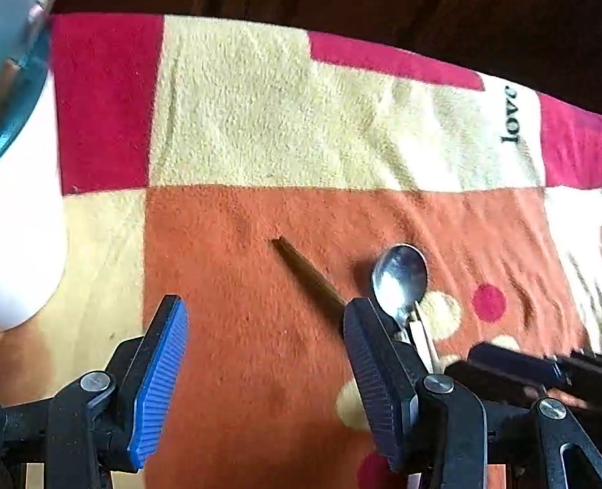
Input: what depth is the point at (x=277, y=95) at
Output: Approximately 23.3 centimetres.
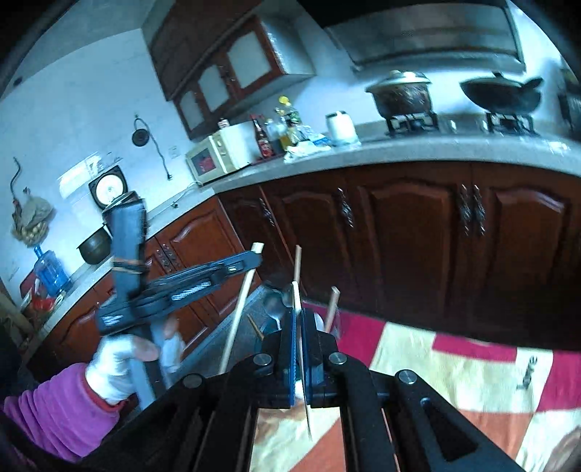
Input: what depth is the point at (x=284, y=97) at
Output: Approximately 78.0 centimetres.
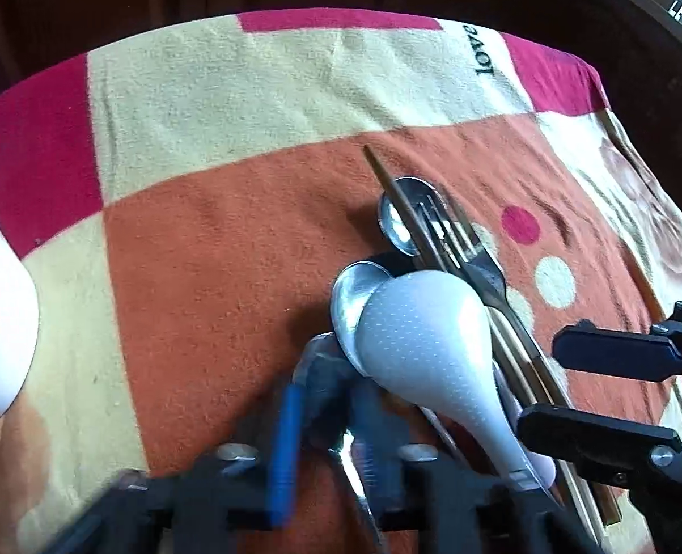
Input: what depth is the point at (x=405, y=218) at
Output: Approximately 15.5 centimetres.
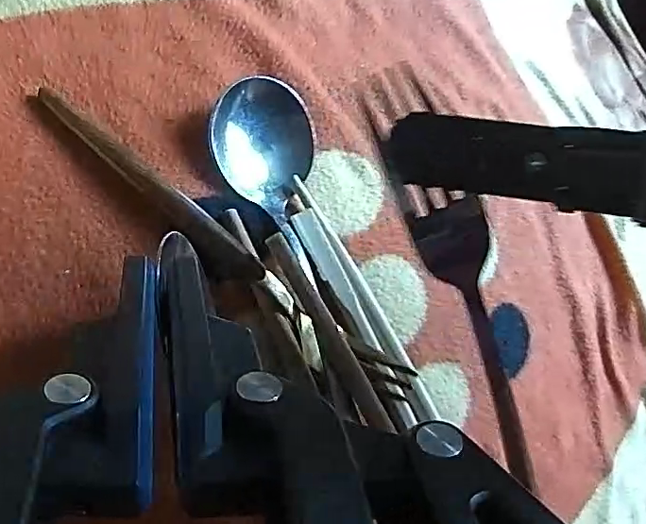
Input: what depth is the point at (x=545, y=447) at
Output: Approximately 22.0 centimetres.
